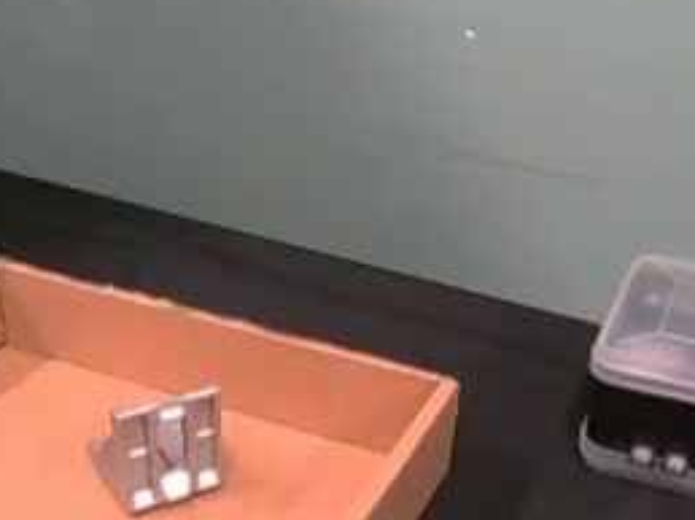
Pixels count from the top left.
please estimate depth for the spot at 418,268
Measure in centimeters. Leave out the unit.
85.3

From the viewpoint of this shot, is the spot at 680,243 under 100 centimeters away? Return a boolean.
true

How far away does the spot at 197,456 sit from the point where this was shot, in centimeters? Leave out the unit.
36.9

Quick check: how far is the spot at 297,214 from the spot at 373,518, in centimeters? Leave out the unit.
58.8

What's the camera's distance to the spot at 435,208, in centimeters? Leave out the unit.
82.2

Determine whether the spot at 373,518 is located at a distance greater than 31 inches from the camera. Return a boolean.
false

